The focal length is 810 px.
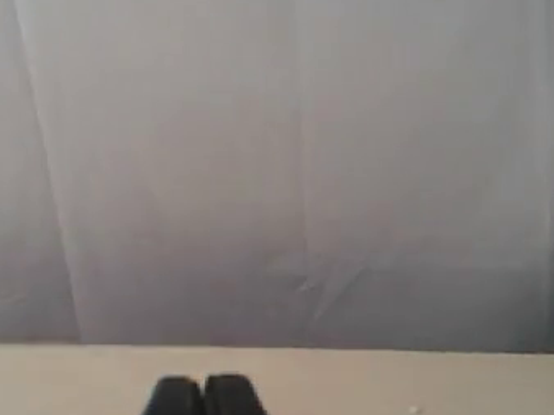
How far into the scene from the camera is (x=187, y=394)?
107 millimetres

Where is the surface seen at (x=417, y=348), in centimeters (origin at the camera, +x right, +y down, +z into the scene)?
(14.3, 14.5, 84.8)

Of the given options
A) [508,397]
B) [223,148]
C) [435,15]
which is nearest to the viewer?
[508,397]

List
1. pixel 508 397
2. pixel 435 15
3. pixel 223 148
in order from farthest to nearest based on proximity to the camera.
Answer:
1. pixel 223 148
2. pixel 435 15
3. pixel 508 397

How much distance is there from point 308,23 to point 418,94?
0.381 ft

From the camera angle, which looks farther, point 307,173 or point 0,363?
point 307,173

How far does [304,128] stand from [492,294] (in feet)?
0.825

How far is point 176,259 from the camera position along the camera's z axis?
82.0 cm

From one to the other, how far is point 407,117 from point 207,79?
0.603ft

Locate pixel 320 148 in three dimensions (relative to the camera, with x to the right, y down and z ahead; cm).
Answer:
(4.0, -5.5, 76.0)

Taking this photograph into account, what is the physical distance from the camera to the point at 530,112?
73.5 cm

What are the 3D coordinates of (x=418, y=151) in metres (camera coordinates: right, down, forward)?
(0.129, -0.051, 0.756)

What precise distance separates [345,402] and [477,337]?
0.246 metres

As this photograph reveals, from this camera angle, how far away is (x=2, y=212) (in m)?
0.815

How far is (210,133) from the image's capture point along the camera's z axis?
761mm

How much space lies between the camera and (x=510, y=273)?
80.4 cm

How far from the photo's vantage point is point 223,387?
0.364ft

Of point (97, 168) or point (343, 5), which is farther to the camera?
point (97, 168)

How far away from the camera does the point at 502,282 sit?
0.809 m

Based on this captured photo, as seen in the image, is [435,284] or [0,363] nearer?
[0,363]

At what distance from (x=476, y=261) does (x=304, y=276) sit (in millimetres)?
166

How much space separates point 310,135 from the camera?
0.755 m

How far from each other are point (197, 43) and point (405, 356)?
1.084 ft
